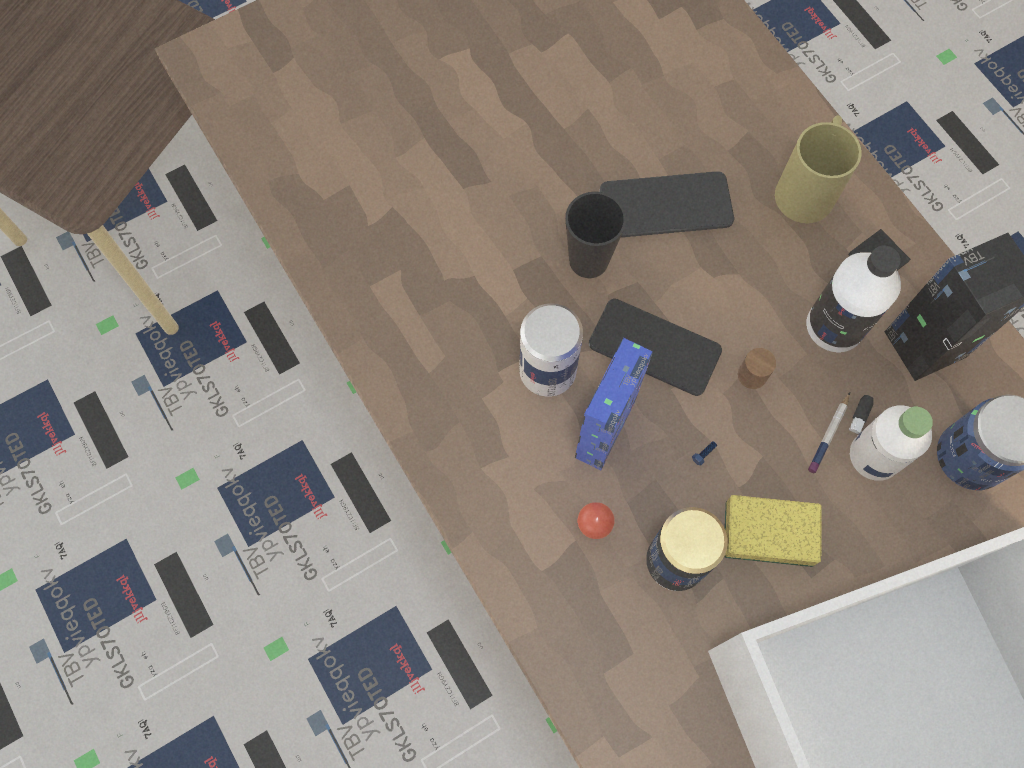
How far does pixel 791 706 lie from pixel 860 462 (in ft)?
0.900

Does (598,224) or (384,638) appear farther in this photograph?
(384,638)

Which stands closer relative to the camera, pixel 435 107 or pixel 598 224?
pixel 598 224

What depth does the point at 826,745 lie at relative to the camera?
1.094 meters

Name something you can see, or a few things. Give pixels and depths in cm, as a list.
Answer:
- cylinder (756,368): 119.0 cm
- phone (668,341): 123.7 cm

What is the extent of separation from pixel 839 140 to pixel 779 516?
1.462 ft

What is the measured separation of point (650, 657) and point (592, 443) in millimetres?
235

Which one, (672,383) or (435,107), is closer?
(672,383)

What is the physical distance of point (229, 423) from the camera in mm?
2038

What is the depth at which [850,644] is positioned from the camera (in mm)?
1128

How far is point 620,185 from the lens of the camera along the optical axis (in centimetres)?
130.5

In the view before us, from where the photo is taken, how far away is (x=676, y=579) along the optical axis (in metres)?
1.085

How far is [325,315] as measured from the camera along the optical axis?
1.255 meters

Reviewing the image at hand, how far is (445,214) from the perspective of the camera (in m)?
1.300

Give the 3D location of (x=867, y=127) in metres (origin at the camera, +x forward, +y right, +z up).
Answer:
(2.264, 0.755, 0.545)

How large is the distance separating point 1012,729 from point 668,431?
0.468 m

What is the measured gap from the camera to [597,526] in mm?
1135

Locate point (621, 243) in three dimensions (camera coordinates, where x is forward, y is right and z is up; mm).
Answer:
(1288, 132, 170)
